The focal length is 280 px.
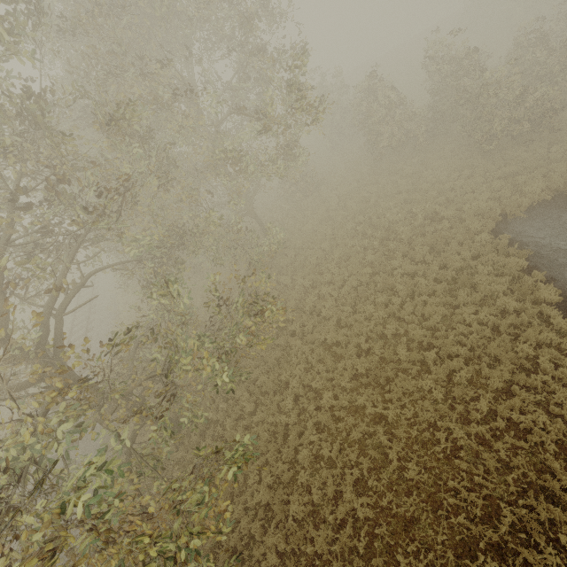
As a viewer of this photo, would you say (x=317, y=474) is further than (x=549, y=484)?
Yes

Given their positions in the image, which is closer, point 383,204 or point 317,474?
point 317,474

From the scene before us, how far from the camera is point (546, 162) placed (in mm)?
14977

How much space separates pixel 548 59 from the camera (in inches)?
643

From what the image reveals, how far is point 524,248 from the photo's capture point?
1252 centimetres

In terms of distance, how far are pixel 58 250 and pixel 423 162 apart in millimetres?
21350

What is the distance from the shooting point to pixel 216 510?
21.5ft

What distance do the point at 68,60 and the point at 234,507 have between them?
608 inches

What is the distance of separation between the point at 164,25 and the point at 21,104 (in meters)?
6.09

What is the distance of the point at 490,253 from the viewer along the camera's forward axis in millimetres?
12250

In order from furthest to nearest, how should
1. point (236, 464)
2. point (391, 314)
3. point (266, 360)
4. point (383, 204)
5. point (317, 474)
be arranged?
point (383, 204) > point (266, 360) > point (391, 314) > point (317, 474) > point (236, 464)

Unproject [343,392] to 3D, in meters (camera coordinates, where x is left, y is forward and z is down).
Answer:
(-2.42, 11.47, 4.39)

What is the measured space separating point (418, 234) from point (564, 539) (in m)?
12.3

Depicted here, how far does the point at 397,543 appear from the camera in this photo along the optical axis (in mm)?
8023

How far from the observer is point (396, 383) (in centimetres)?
1041

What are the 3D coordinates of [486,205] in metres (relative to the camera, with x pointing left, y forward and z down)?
(-10.42, 14.53, -3.97)

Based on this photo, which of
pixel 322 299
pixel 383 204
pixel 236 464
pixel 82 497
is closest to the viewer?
pixel 82 497

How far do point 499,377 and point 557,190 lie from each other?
35.2ft

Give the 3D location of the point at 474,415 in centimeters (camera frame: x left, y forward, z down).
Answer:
(-616, 915, 425)

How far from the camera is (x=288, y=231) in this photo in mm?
19844

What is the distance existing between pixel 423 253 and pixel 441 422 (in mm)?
7878

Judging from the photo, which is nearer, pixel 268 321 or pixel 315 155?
pixel 268 321

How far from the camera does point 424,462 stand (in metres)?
8.96
